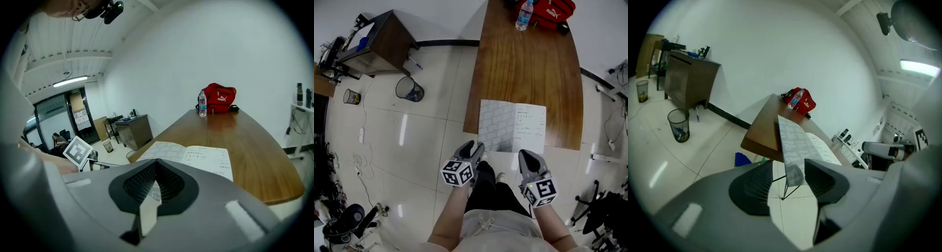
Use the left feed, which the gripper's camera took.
Prompt: Estimate the real-world distance between the white page at (211, 157) and the point at (142, 76). Answer in meters. Tell me briefly.
Response: 1.54 m or so.

Prompt: Is the white page at (211, 157) farther from the camera than the point at (121, 89), or is it the other way around? Answer in a sentence.
Response: That would be the point at (121, 89).

Prompt: please estimate depth for the point at (169, 144)
Answer in meters. Tell me briefly.
Response: Maybe 0.32 m.

Prompt: Find the distance between the point at (175, 85) and the point at (93, 82). Answer in meters. Tell me briefly.
Response: roughly 3.68 m

Prompt: Figure out whether the point at (107, 119) or the point at (175, 85) is nearer the camera. Tell me briefly.
Response: The point at (175, 85), it seems.

Prompt: Can you tell me whether the point at (142, 76) or the point at (93, 82) is closer to the camera? Answer in a sentence.
Response: The point at (142, 76) is closest.

Prompt: Quick one: depth of the point at (157, 89)? Answer in meters. Tell me briefly.
Response: Approximately 1.18 m.

